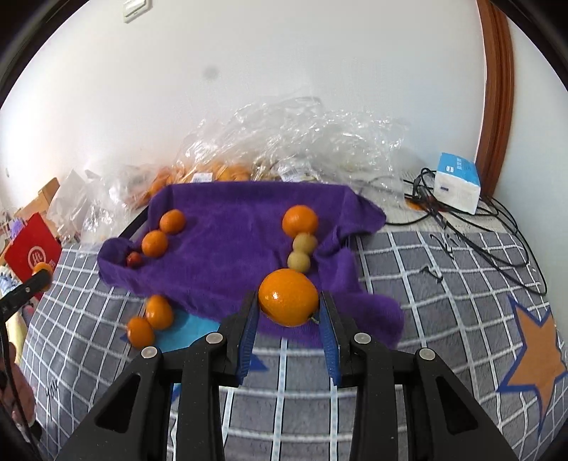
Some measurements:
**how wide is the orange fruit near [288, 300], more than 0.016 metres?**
yes

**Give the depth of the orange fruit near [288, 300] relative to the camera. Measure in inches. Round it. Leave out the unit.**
4

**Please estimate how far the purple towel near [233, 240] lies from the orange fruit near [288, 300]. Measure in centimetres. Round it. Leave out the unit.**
19

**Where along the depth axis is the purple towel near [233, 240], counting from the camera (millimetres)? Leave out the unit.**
278

